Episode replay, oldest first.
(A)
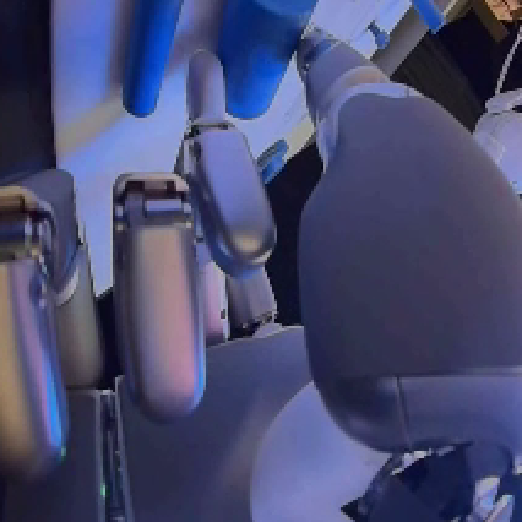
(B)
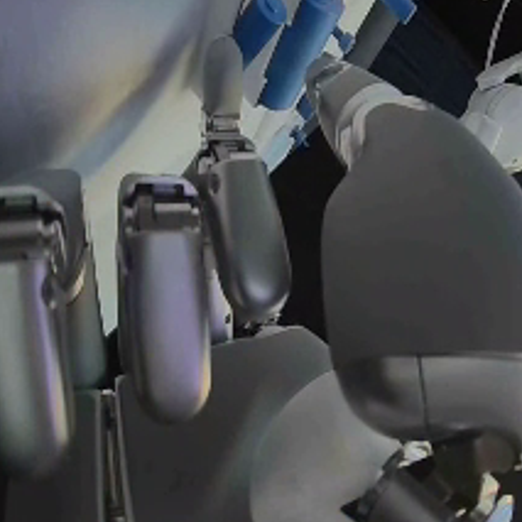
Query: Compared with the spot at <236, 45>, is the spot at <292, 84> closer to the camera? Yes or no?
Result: no
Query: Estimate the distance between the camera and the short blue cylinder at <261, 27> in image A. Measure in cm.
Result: Maybe 9.4 cm.
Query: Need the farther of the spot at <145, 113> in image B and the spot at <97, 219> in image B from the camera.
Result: The spot at <97, 219> in image B is the farther one.
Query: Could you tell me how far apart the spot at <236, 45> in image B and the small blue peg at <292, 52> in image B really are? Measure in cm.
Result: 4.2 cm
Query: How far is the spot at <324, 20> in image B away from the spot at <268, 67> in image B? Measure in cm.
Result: My estimate is 3.6 cm.
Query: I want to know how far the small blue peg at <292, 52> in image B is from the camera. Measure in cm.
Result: The small blue peg at <292, 52> in image B sits about 13.7 cm away.
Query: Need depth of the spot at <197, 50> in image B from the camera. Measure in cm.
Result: Close to 12.3 cm.
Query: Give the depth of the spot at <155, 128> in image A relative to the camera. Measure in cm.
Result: Approximately 15.7 cm.
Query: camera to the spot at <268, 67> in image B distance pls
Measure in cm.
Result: The depth is 14.9 cm.
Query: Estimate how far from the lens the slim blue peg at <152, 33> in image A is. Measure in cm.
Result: 8.3 cm from the camera.
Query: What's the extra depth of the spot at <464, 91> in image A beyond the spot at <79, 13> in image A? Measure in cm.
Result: My estimate is 200.4 cm.
